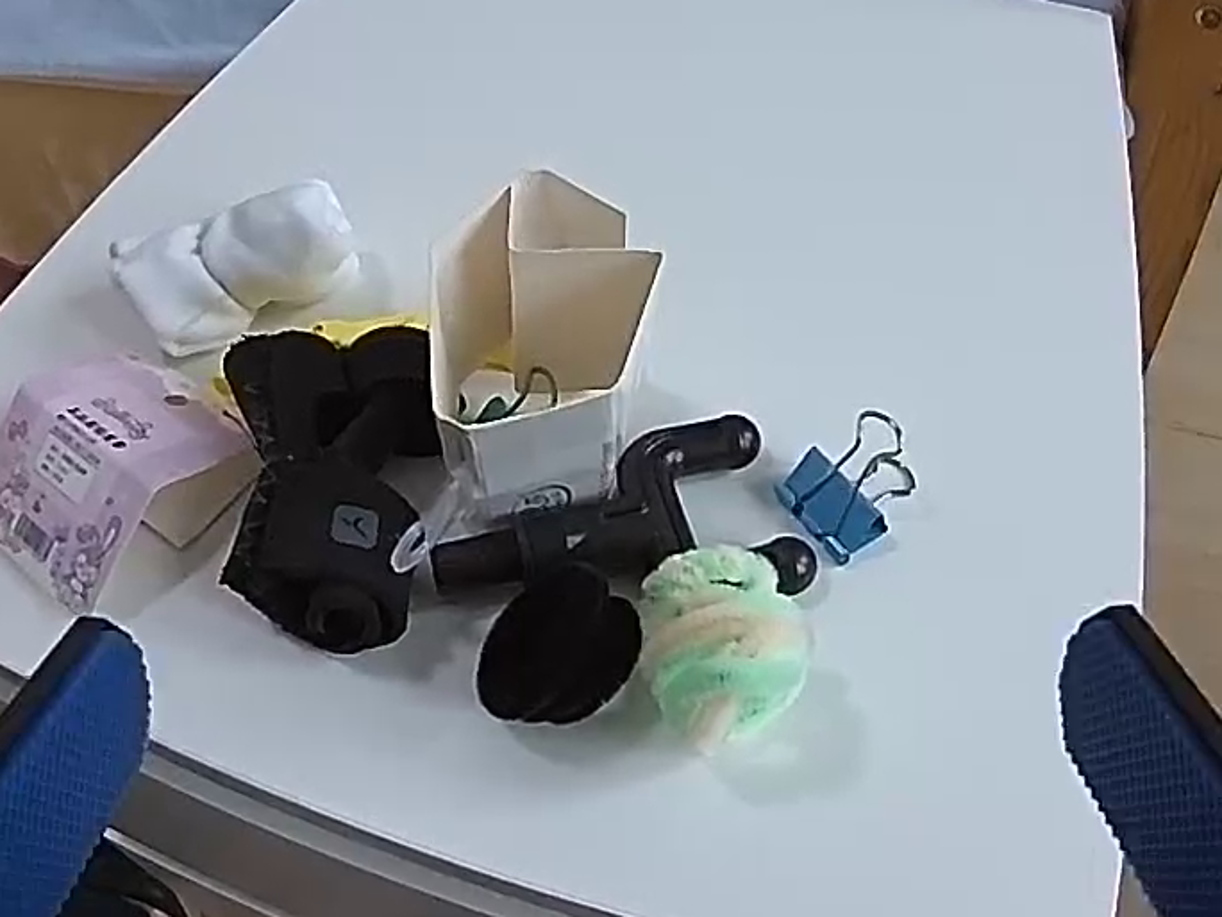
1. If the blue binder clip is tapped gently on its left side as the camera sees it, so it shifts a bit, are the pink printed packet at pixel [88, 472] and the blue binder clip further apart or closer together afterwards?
further apart
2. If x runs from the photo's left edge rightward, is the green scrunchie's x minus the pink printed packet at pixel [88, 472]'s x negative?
no
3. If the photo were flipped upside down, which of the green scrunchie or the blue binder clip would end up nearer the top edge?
the green scrunchie
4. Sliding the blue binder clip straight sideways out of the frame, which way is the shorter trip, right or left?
right
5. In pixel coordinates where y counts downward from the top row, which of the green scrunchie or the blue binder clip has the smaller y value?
the blue binder clip
